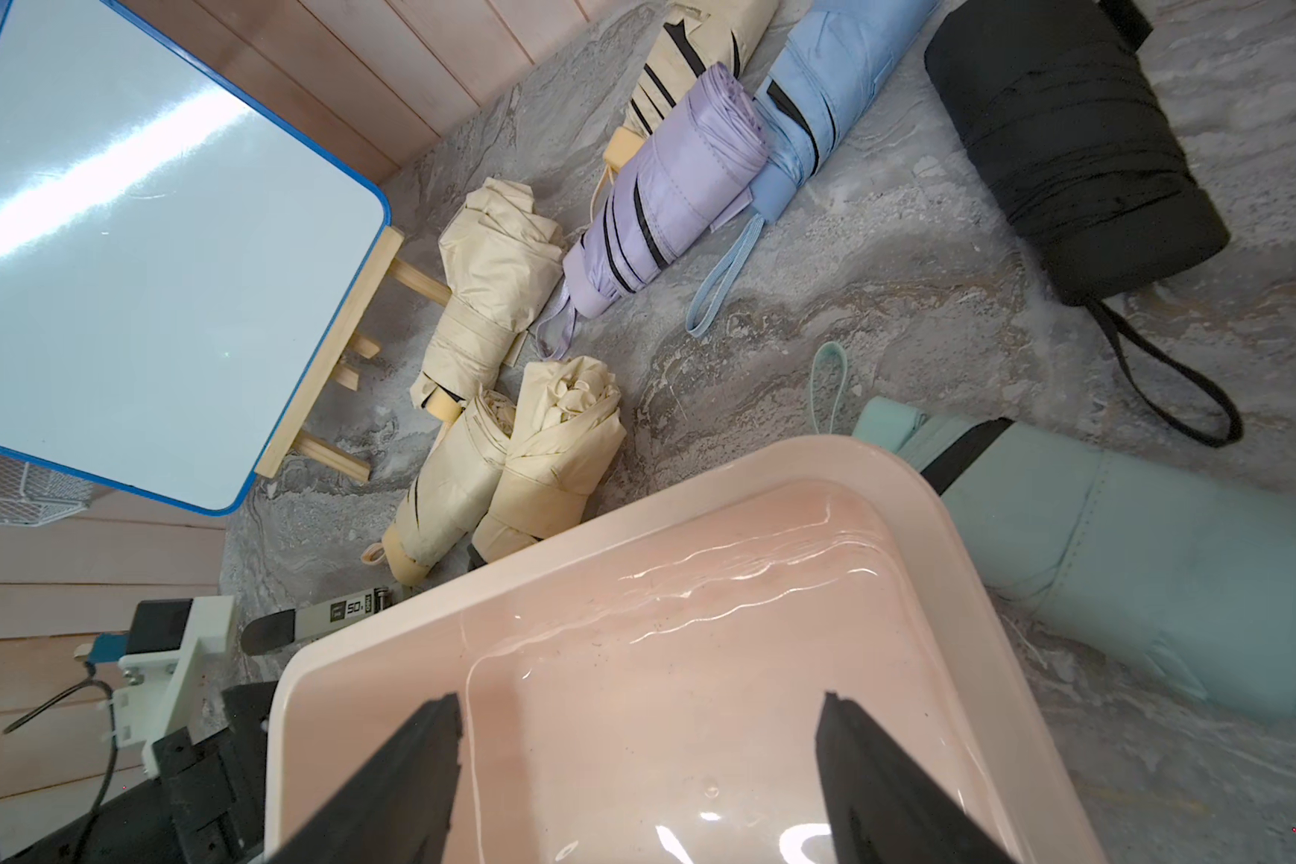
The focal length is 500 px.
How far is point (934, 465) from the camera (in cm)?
21.6
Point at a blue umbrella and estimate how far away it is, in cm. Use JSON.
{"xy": [847, 45], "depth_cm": 27.0}
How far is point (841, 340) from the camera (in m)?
0.28
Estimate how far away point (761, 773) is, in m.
0.23
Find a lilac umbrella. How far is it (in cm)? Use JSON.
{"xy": [688, 172], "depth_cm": 28.6}
